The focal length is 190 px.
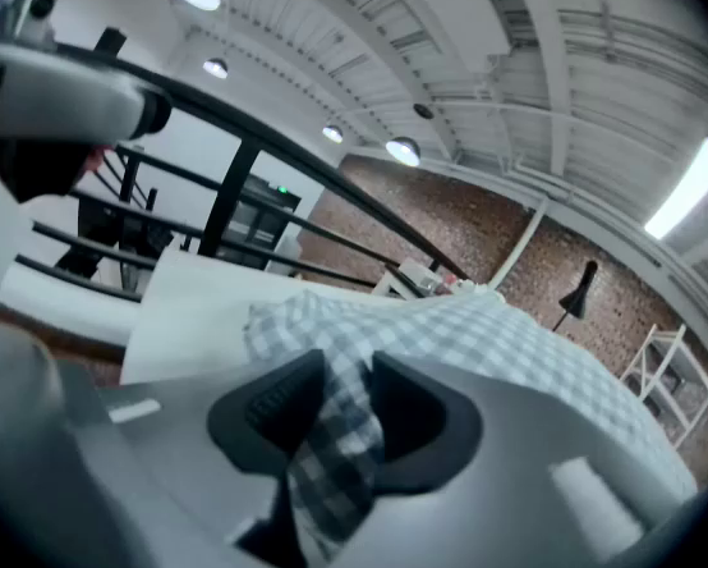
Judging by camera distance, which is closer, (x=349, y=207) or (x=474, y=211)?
(x=474, y=211)

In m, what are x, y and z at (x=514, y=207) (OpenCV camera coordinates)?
(2.388, -1.044, 2.249)

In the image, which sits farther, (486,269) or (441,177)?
(441,177)

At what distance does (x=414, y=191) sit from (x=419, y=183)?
0.194 meters

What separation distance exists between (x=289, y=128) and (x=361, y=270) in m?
4.468

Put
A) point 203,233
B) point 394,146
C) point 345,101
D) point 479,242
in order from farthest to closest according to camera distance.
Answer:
point 345,101, point 479,242, point 394,146, point 203,233

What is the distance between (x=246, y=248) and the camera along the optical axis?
2.103 feet

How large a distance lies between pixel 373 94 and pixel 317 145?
2802 millimetres

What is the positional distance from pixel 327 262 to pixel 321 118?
4.304m

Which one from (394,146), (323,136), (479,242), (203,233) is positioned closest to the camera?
(203,233)

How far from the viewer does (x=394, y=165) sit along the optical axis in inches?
161.10

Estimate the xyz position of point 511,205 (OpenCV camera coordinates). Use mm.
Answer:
(2374, -1094, 2277)

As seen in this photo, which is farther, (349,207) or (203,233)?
(349,207)

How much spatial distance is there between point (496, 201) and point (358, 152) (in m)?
4.363

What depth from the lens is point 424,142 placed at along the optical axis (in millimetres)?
3411

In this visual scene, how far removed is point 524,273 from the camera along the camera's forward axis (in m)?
2.101

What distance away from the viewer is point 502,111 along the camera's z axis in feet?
4.334

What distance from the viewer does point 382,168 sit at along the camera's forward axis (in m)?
4.360

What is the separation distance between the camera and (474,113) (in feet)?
5.901

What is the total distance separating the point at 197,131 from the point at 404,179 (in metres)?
5.291

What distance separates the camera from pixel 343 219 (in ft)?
16.670

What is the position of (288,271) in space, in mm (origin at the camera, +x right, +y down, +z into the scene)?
(-2238, -388, 6361)

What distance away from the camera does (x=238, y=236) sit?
5882 millimetres
